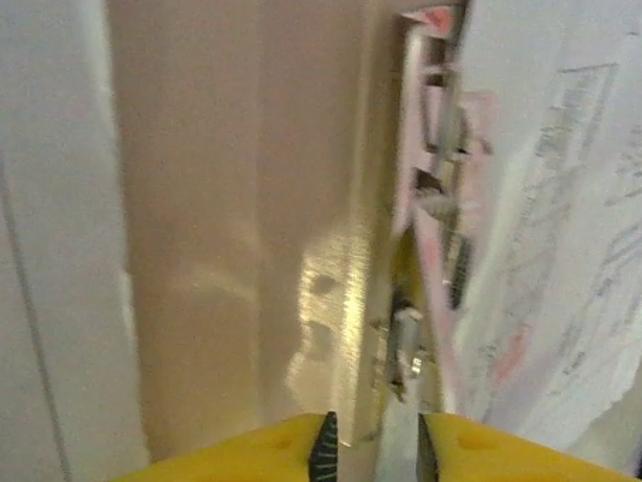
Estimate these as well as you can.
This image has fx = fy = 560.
how far away is pixel <253, 45> from the camera in this shot
Answer in meters.
0.070
How distant is pixel <303, 13> from pixel <583, 191> in meters?
0.115
Do you think pixel <130, 50> or pixel <584, 243> is closer to the camera?
pixel <130, 50>
Looking at this photo, what's the depth of pixel <622, 447> in meters?
0.428
